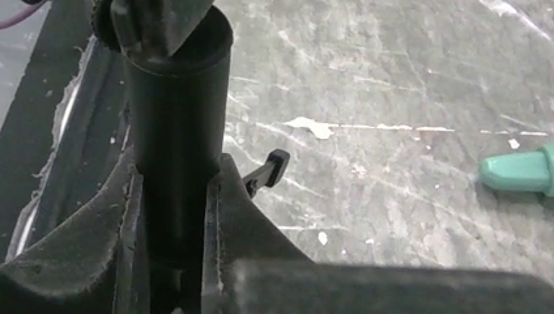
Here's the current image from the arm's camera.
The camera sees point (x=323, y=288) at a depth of 1.4 inches.
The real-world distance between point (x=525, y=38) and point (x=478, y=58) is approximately 1.6 inches.
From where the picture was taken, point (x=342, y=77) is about 17.1 inches away.
